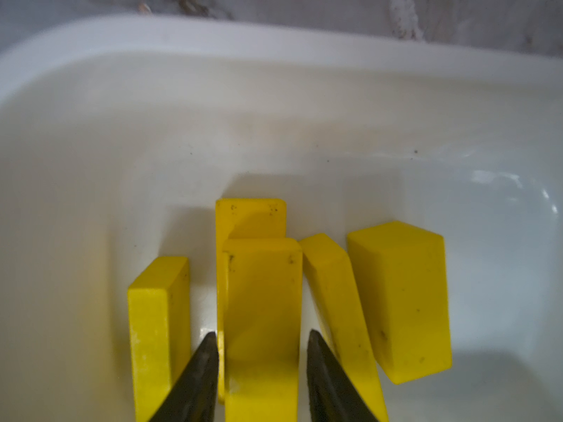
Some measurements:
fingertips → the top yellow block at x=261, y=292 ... 2.4 centimeters
